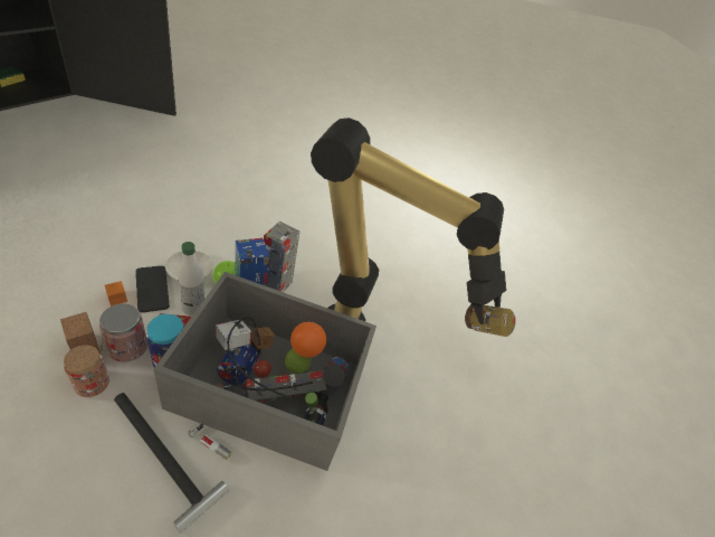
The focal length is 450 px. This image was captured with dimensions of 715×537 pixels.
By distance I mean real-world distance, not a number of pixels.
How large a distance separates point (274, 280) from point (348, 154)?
52.6 centimetres

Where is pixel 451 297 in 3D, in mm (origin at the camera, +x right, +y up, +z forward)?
(307, -93, 1459)

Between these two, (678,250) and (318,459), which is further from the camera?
(678,250)

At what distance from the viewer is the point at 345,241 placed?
1026mm

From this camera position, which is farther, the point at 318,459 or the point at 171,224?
the point at 171,224

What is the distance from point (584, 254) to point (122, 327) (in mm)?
1633

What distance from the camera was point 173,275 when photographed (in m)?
1.272

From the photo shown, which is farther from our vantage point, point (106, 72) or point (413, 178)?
point (106, 72)

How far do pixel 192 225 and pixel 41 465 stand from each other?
77.1cm

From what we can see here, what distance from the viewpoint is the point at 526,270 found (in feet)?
5.359

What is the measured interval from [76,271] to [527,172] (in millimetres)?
1891

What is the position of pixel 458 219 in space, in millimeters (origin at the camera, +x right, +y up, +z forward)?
(220, 106, 977)

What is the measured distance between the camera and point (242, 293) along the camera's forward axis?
1.133 m

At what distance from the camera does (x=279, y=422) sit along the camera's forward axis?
904mm

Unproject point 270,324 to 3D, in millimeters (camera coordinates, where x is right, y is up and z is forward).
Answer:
(-230, -150, 1189)

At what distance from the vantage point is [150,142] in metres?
1.703

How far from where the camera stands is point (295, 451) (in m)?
0.975

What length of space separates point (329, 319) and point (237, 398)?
0.304 metres

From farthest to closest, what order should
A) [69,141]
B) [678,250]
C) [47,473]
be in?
[678,250] → [69,141] → [47,473]

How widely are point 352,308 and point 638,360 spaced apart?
3.166 ft

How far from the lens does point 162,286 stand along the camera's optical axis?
4.077 feet

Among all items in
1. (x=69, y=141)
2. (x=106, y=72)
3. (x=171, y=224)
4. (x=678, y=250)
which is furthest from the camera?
(x=678, y=250)

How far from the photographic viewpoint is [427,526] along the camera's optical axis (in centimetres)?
96.1
